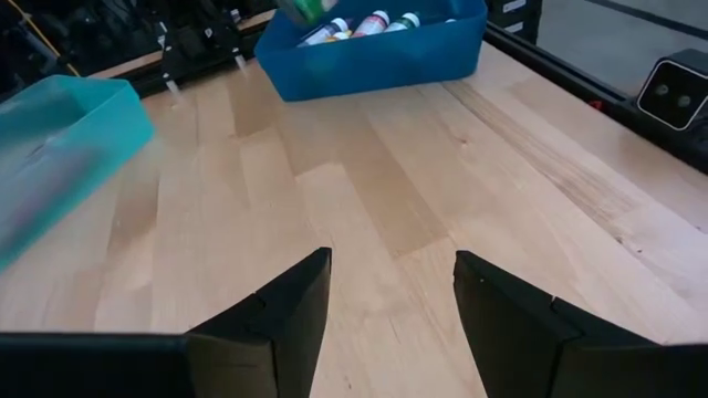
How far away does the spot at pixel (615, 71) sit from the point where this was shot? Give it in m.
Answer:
1.674
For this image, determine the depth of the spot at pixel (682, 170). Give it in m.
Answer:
0.270
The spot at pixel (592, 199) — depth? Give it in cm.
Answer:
26.9
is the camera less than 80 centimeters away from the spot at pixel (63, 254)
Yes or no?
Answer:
yes
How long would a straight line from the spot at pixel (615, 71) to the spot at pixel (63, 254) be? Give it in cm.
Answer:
211.9
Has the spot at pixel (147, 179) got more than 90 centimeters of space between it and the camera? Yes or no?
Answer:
no
